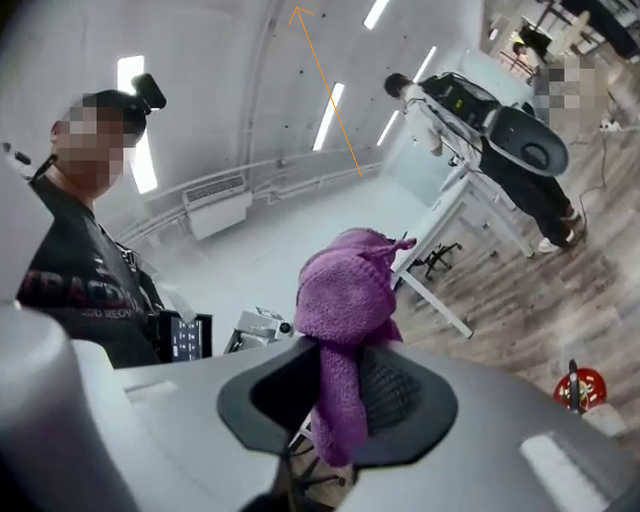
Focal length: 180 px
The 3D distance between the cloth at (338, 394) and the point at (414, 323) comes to 203.2 cm.
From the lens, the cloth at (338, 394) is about 8.9 cm away.
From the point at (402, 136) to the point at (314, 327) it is 581.4 cm.
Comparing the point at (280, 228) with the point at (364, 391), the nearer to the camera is the point at (364, 391).
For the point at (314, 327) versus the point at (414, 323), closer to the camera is the point at (314, 327).
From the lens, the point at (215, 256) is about 246.6 cm away.
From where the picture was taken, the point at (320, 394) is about 9.6 cm away.
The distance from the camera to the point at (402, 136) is 412.1 cm.
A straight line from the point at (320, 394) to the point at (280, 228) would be 320.4 cm long.
